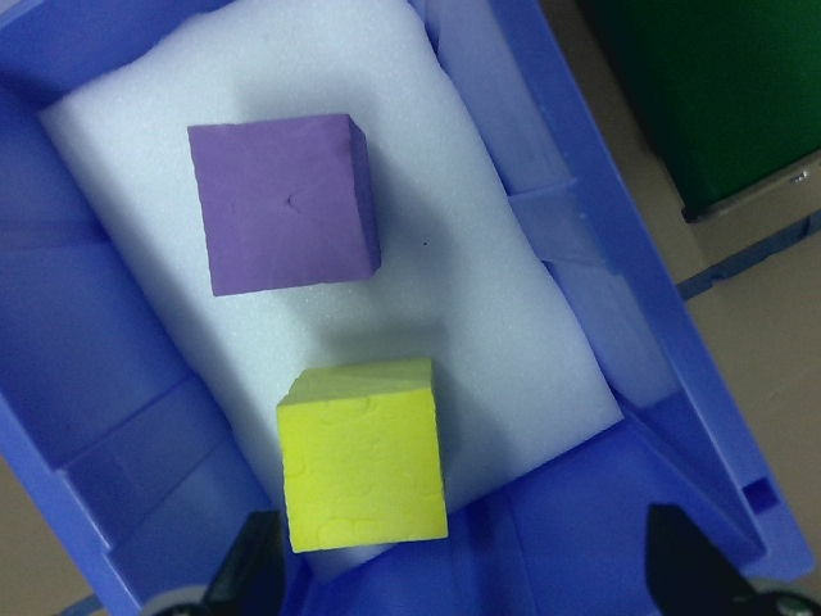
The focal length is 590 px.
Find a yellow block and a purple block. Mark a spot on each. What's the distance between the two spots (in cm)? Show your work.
Yellow block: at (362, 454), depth ≈ 22.3 cm
Purple block: at (284, 204), depth ≈ 20.9 cm
Gap in the image plane ≈ 9.5 cm
Depth gap = 22.3 - 20.9 = 1.4 cm
Total distance = sqrt(gap in the image plane^2 + depth gap^2) = sqrt(9.5^2 + 1.4^2) = 9.6 cm
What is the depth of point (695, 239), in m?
0.300
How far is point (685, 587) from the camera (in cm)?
12.1
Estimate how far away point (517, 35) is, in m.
0.161
